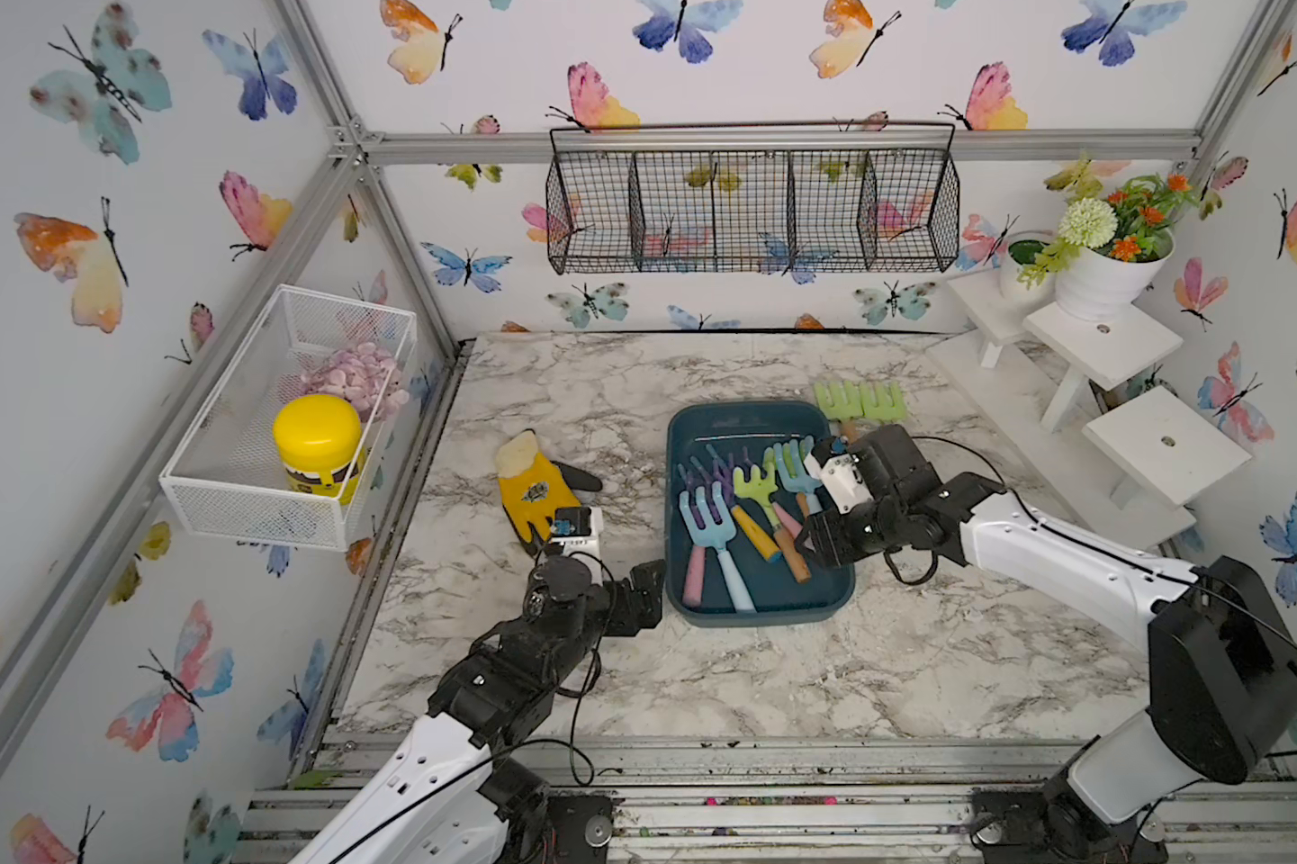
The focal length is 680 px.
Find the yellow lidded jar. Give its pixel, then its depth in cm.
(318, 434), 64.5 cm
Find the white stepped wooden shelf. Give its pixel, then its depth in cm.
(1128, 463), 88.2 cm
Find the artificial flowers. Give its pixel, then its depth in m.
(1135, 222), 0.843 m
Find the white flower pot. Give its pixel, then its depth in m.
(1100, 285), 0.894 m
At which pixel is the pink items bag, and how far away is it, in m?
(367, 376), 0.705 m
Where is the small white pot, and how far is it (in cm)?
(1035, 292), 102.4 cm
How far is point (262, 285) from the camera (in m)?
0.753
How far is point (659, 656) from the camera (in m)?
0.884
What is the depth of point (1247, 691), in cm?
46.1
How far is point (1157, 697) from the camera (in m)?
0.476
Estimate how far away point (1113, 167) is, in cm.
100.8
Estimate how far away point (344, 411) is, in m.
0.667
